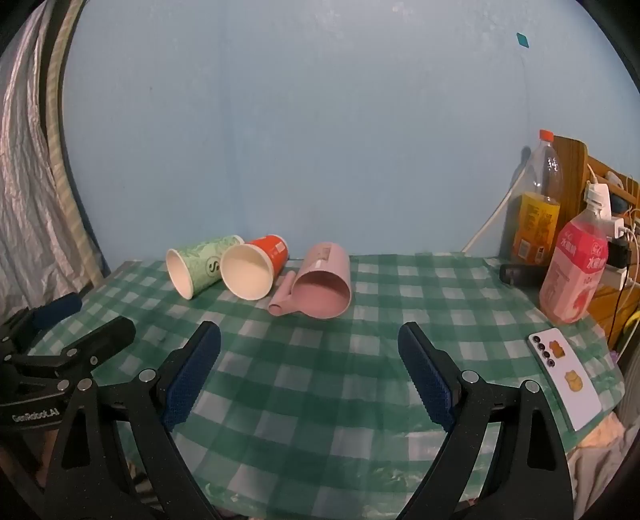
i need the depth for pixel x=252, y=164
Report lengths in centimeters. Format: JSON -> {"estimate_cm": 39.5}
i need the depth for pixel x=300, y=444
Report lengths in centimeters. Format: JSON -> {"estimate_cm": 16.9}
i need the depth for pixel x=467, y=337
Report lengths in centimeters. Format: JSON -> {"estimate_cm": 25.0}
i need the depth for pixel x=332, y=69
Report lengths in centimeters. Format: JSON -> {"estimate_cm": 30.1}
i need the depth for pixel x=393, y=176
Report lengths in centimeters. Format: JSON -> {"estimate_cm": 37.7}
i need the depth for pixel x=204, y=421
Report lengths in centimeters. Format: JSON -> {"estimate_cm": 18.6}
